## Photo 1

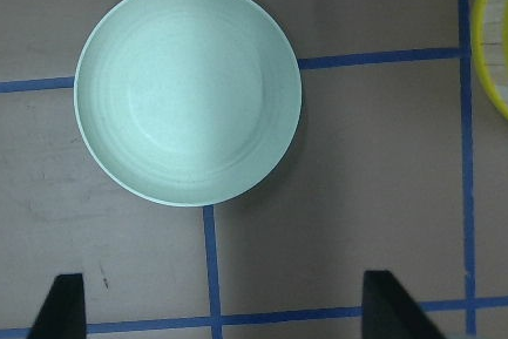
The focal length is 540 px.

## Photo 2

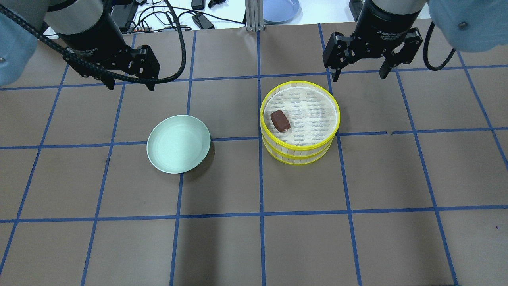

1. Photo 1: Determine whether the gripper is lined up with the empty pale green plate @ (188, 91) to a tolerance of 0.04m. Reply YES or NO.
YES.
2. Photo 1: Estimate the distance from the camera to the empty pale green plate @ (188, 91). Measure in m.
0.497
